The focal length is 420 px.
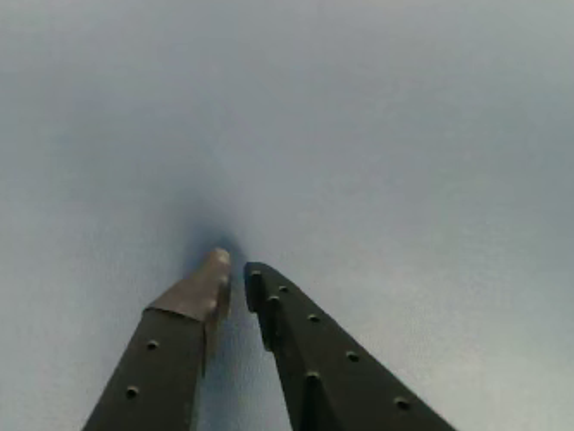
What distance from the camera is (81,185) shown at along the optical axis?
125mm

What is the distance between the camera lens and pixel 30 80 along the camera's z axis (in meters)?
0.118

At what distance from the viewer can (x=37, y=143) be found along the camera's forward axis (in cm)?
12.0

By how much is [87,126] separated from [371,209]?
0.096 m

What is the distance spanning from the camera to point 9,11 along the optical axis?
11.4 cm

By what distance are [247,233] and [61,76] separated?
0.261 ft

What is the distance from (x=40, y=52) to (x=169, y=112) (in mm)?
48

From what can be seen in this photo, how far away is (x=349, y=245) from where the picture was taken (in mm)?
149

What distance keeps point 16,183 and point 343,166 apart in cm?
10.6

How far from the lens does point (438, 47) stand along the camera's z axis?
15.3cm

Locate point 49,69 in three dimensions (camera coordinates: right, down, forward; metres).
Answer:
(-0.076, -0.046, 0.119)

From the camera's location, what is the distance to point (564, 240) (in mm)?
167

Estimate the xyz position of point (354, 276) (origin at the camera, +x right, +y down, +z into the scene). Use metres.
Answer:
(0.019, 0.018, 0.150)

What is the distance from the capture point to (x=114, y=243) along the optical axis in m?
0.128

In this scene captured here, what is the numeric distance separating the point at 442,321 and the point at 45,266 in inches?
4.93

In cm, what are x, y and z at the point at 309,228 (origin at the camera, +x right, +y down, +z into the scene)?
(0.6, 0.4, 14.6)

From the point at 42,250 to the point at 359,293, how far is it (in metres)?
0.101

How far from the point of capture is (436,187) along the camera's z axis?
156 millimetres
